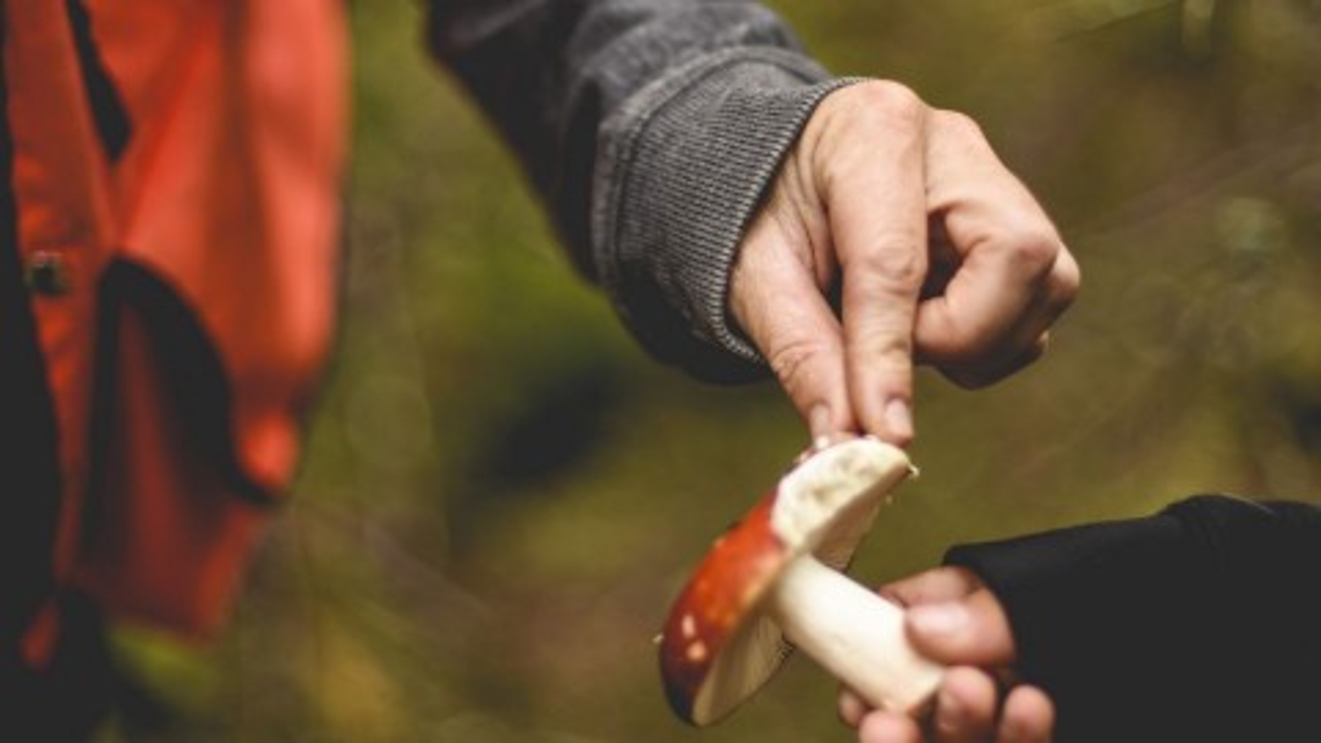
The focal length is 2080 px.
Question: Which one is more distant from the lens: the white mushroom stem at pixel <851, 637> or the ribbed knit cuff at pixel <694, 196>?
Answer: ribbed knit cuff

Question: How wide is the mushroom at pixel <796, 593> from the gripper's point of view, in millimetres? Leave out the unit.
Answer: 80

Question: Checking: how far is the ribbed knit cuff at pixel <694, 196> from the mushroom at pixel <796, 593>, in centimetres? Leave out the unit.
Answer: 13.9

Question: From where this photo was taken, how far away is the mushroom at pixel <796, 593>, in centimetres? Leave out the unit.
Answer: 50.3

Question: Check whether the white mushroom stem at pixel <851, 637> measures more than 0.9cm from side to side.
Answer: yes

